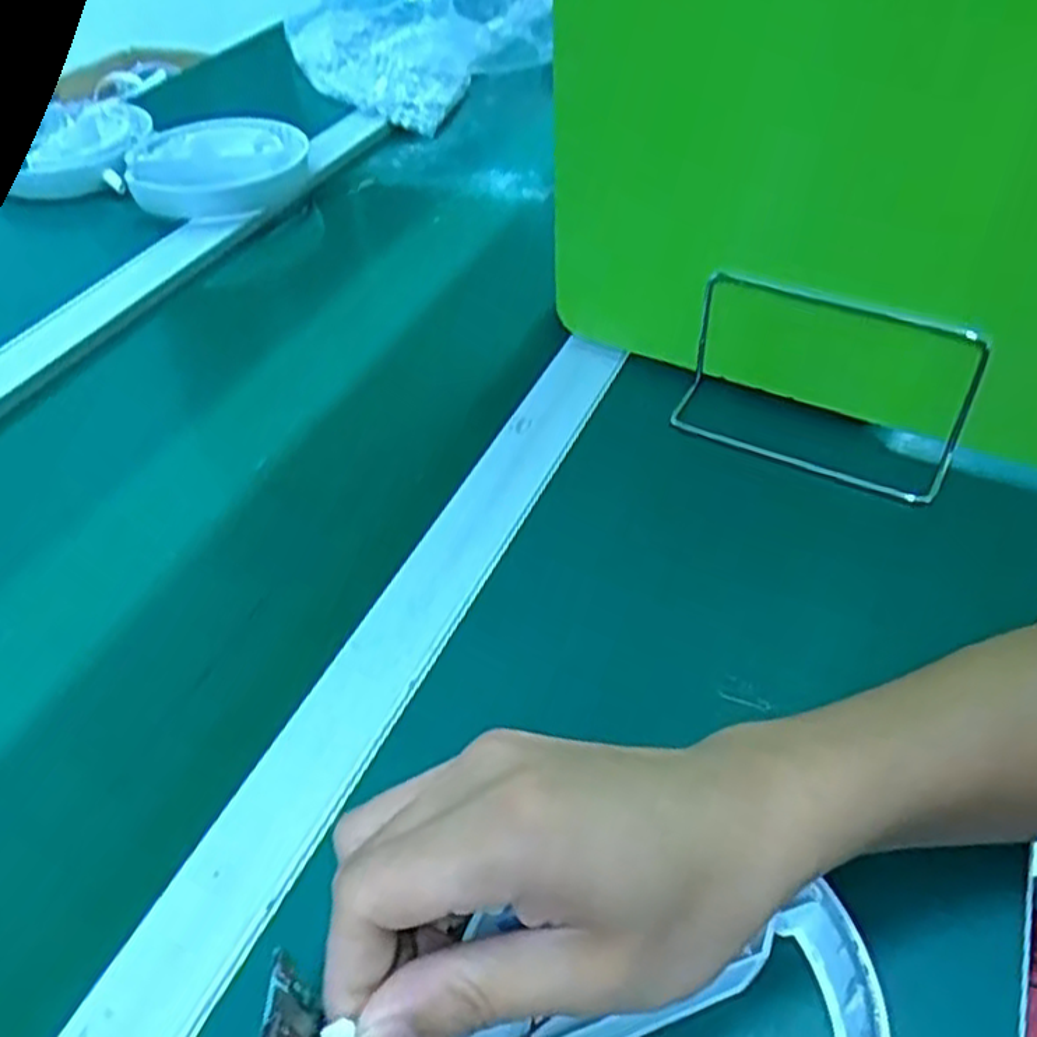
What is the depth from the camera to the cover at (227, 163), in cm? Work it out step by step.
Edges: (124, 178), (307, 161)
True span across the line of sight ≈ 15.6 cm
Span in pixels = √((307 - 124)² + (178 - 161)²) = 184 px
Focal length ≈ 910 px
Depth = focal length × true span / span in pixels = 910 × 15.6 / 184 = 77.2 cm
